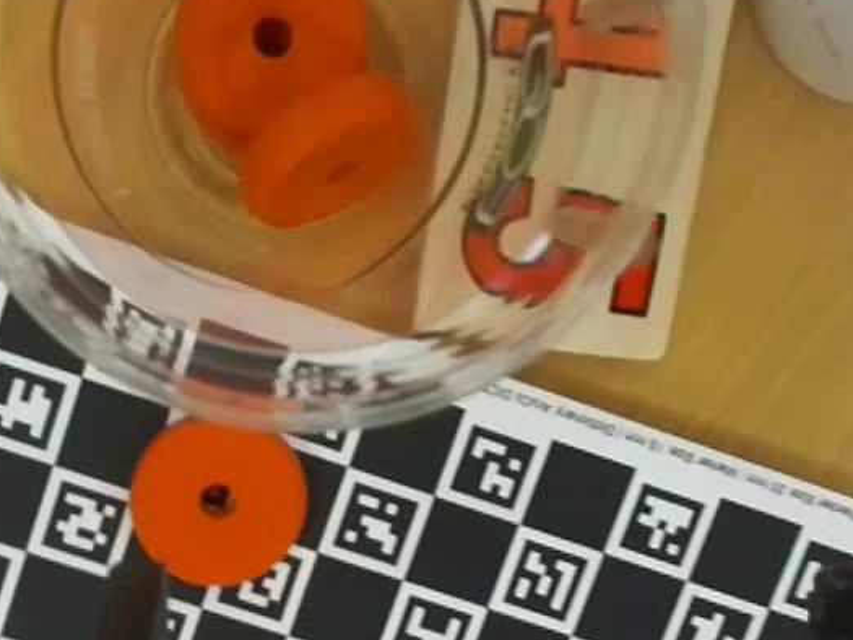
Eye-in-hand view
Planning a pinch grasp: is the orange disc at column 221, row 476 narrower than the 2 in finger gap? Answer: yep
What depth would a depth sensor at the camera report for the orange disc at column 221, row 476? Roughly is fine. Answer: 10 in
